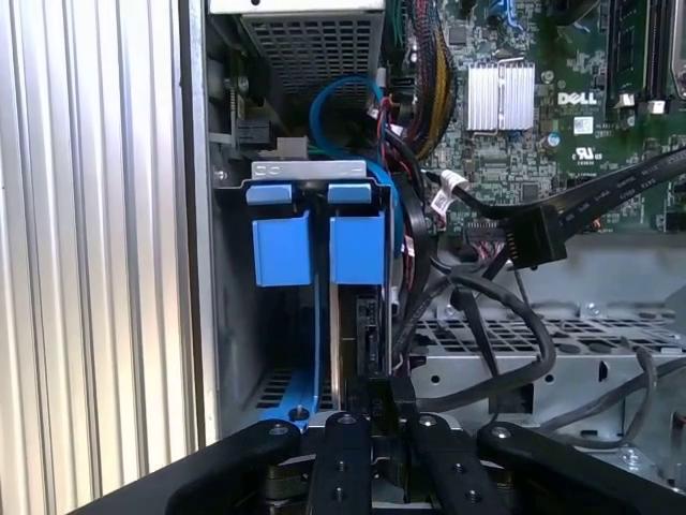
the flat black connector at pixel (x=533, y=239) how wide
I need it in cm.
1.4cm.
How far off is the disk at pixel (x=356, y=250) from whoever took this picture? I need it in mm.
163mm.
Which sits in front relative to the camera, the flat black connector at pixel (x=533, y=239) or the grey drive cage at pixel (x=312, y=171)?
The flat black connector.
